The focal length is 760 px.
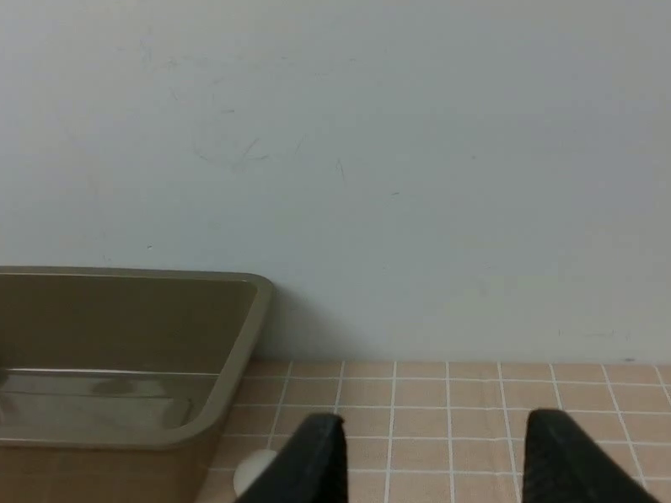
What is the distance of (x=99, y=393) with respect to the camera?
0.679m

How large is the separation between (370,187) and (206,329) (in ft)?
0.634

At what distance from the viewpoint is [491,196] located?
24.96 inches

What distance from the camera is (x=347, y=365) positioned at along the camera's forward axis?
27.78 inches

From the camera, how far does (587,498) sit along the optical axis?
0.085 meters

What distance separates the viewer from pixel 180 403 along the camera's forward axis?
26.06 inches

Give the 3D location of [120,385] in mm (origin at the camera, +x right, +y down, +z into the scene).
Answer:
(-186, 117, 689)

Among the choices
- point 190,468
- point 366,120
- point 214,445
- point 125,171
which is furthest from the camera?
point 125,171

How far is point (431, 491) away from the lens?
0.552 meters

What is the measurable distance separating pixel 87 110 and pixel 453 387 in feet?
1.248

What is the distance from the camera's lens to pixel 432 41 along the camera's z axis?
58.5 cm

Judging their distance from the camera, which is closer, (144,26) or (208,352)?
(144,26)

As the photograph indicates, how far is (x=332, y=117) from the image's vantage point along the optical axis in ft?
2.030

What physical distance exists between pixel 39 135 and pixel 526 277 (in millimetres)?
423

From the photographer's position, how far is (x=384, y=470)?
0.576m

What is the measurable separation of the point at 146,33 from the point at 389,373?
1.137 feet

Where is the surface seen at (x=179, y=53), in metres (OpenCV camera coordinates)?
(-0.118, -0.152, 0.609)

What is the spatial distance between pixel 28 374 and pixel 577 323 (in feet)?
1.617

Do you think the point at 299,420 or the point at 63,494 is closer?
the point at 63,494

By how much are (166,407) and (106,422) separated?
0.155ft

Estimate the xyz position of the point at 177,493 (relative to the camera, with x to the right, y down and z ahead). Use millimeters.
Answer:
(-107, 165, 533)

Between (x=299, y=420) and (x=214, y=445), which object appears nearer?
(x=214, y=445)

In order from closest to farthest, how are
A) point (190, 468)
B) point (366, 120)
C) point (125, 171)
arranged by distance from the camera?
point (190, 468) → point (366, 120) → point (125, 171)
